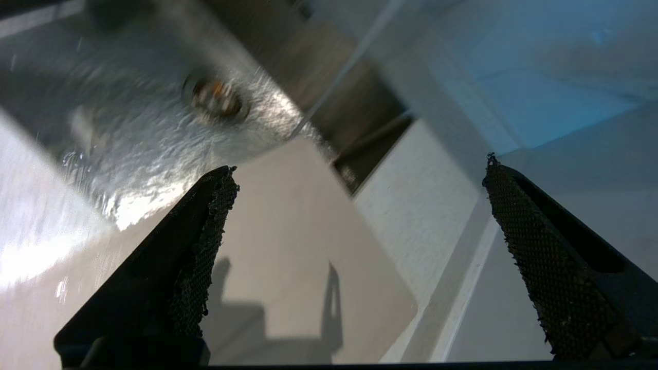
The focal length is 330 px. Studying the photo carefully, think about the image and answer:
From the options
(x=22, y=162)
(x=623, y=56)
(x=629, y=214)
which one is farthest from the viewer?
(x=623, y=56)

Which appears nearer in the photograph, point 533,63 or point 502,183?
point 502,183

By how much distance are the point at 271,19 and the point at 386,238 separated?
1.437 feet

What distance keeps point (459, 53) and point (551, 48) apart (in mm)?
129

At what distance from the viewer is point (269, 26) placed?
0.59 meters

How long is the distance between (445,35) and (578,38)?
18.0 centimetres

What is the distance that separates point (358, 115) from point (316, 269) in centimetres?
33.7

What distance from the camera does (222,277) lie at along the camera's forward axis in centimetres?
29.7

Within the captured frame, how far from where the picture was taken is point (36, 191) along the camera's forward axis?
0.25 metres

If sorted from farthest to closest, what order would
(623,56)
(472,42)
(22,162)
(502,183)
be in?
(472,42) → (623,56) → (22,162) → (502,183)

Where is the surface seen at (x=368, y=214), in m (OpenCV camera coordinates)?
(0.046, 0.031, 0.392)

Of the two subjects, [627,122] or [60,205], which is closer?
[60,205]

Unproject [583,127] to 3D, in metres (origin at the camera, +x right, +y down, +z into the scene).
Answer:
(0.385, -0.091, 0.496)

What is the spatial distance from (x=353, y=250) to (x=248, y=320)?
0.13 metres

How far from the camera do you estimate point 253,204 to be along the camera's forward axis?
32.8cm

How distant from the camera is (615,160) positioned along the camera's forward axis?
1.318ft

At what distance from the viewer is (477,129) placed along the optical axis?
1.836 ft

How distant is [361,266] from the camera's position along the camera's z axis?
1.213ft

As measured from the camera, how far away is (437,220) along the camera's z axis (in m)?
0.45

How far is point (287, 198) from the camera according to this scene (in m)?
0.35

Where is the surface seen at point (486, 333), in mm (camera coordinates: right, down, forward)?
(157, 145, 328)

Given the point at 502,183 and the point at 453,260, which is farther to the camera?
the point at 453,260

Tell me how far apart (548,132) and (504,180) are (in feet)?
1.72
